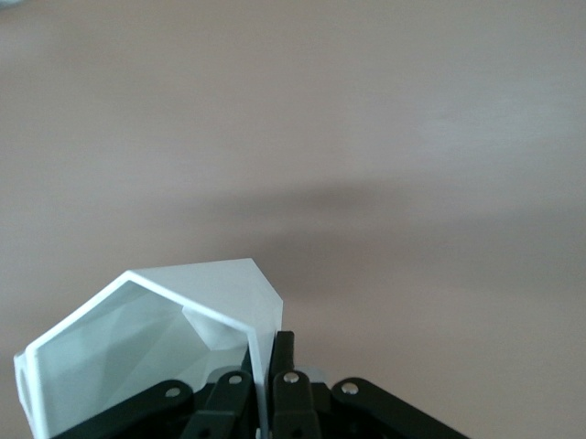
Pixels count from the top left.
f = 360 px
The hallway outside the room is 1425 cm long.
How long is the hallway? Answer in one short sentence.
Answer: The hallway is 1425 cm long.
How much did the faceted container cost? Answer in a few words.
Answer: Can't tell from the photo.
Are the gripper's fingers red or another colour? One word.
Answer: Black
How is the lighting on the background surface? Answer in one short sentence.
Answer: The light is soft and dim, with blurry shadows on the surface.
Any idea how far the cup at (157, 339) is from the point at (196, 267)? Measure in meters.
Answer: 0.062 m
